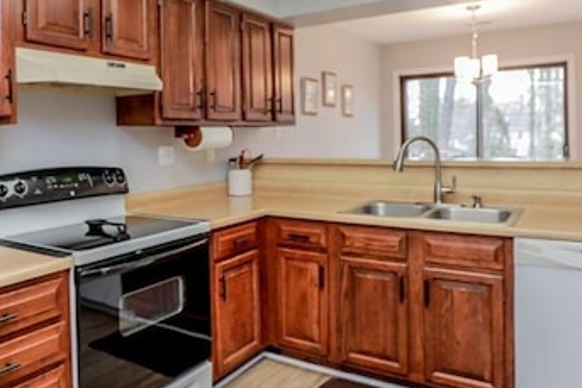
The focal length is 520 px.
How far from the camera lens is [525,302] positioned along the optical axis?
7.60ft

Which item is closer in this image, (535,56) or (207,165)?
(207,165)

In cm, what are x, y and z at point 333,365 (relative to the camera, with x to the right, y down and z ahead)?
(21, 88, 284)

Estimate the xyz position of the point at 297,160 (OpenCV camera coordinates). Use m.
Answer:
(0.03, -0.24, 3.58)

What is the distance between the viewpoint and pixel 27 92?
2173 millimetres

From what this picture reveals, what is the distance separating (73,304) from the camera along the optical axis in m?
1.78

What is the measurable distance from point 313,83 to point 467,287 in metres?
3.09

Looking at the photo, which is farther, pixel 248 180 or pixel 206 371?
pixel 248 180

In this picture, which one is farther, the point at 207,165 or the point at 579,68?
the point at 579,68

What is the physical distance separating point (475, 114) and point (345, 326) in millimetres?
4610

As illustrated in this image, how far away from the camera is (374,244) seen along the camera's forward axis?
2593 mm

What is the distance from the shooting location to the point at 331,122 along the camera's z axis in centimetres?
549

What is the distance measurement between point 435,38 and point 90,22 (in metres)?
5.24

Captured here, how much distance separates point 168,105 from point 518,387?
2.00 metres

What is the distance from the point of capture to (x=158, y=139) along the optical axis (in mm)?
2947

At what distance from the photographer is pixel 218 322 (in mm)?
2542

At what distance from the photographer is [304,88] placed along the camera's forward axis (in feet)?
16.1

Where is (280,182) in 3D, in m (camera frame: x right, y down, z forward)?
(-0.08, -0.09, 3.65)

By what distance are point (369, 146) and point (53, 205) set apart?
480 centimetres

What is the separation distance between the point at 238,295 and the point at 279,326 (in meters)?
0.37

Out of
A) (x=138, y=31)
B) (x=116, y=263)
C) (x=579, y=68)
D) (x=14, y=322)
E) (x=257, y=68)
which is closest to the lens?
(x=14, y=322)

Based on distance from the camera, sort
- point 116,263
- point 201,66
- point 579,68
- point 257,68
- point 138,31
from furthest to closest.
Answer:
point 579,68 > point 257,68 > point 201,66 > point 138,31 > point 116,263

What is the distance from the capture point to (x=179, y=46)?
256 cm
